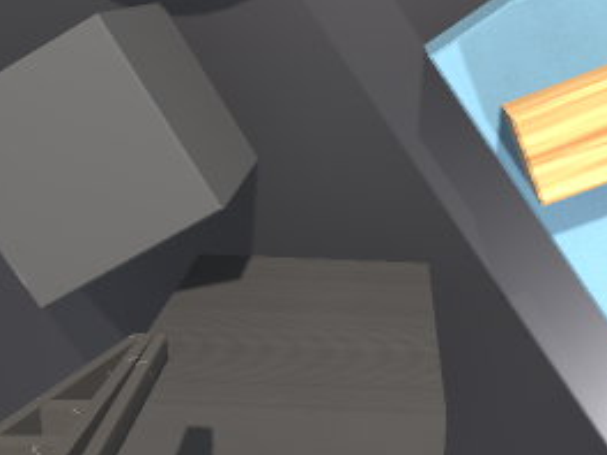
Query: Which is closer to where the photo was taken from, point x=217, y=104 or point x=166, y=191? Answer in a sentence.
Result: Of the two, point x=217, y=104 and point x=166, y=191, the one nearest the camera is point x=166, y=191.
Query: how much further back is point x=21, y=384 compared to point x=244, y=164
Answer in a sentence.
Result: Point x=21, y=384 is farther from the camera than point x=244, y=164 by 4.9 centimeters.
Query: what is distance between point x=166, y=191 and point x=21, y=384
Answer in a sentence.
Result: The distance of point x=166, y=191 from point x=21, y=384 is about 11.8 centimeters.
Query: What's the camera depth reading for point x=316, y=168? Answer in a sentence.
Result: Point x=316, y=168 appears at a camera distance of 24.4 centimeters.
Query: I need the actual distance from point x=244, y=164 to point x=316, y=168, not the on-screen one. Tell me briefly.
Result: Straight-line distance, point x=244, y=164 to point x=316, y=168: 2.5 centimeters.
